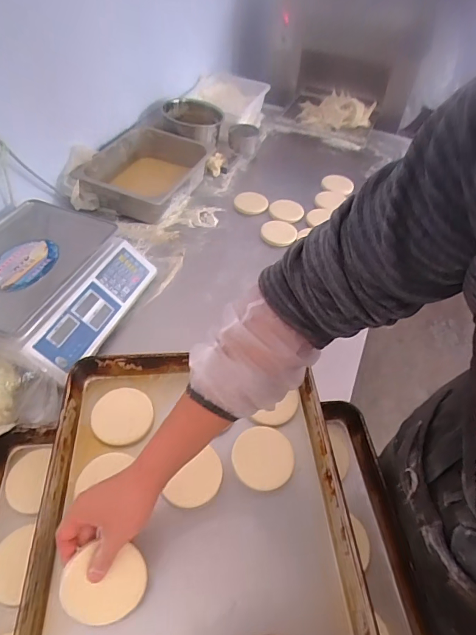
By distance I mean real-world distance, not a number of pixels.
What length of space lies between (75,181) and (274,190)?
25.16 inches

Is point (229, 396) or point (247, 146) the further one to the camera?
point (247, 146)

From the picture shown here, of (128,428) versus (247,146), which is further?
(247,146)

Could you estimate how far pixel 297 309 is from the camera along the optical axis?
40.1cm

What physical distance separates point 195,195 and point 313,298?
87.6cm

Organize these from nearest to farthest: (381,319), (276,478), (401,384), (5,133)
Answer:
1. (381,319)
2. (276,478)
3. (5,133)
4. (401,384)

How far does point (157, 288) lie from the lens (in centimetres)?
92.5

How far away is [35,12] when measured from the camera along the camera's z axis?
0.817 m

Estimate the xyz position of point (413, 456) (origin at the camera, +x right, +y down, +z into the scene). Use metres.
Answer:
(0.236, 0.187, 0.546)

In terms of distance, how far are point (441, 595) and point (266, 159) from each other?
4.116 feet

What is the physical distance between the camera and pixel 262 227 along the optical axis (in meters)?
1.079

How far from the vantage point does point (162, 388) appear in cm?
69.6

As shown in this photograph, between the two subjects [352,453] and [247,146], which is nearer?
[352,453]

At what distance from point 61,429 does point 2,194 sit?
565mm

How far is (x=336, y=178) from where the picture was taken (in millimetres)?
1253

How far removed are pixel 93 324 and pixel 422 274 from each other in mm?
633

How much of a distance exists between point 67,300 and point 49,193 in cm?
37.4

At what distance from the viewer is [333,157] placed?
1433 millimetres

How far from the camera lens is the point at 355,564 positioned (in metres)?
0.516

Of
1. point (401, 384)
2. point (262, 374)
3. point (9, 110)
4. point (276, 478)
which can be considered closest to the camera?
point (262, 374)

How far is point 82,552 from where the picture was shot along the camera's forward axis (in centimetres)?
47.5

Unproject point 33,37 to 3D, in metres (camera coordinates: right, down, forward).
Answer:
(-0.474, -0.648, 0.931)

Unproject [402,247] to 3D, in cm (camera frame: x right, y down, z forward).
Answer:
(12.4, -5.3, 30.6)
